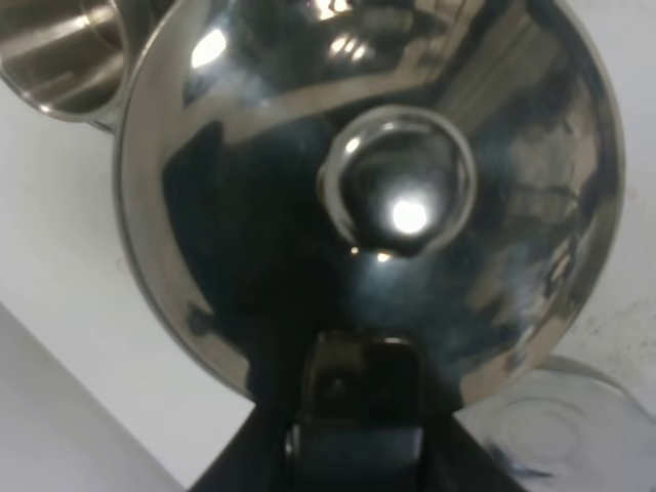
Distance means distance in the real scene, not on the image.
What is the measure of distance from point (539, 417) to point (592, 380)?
3.1 cm

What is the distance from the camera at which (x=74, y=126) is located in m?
0.268

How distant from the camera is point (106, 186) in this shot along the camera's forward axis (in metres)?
0.277

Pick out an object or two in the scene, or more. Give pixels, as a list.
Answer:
- stainless steel teapot (368, 196)

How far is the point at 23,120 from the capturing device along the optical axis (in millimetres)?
277

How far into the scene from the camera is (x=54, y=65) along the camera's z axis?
20.6 centimetres

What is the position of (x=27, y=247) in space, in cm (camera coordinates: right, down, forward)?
(-15.3, 0.2, 32.1)

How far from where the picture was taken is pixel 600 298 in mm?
223

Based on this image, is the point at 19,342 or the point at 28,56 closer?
the point at 28,56

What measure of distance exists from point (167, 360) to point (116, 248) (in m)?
0.069

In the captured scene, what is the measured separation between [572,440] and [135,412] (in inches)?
9.38

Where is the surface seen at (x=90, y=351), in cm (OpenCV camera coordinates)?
(-13.2, 5.9, 34.9)

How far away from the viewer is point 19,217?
1.021 feet

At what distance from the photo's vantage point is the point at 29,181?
11.61 inches

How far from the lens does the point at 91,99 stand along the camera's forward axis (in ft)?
0.675

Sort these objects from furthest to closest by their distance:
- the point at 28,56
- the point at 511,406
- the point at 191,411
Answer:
the point at 191,411 > the point at 511,406 > the point at 28,56

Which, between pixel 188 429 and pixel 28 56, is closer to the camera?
pixel 28 56

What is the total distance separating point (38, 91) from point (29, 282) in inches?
6.43
